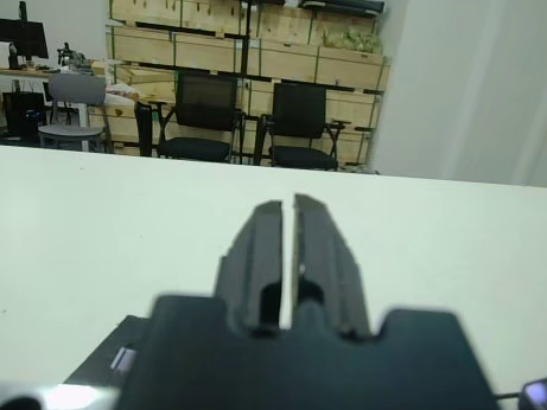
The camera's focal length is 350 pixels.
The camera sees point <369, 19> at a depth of 9.8 ft.
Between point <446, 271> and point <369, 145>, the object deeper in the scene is point <369, 145>.
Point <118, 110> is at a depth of 8.9 ft.
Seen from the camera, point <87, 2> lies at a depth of 10.5 ft.
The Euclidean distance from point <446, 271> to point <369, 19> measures 10.4 ft.
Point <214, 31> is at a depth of 9.4 ft.
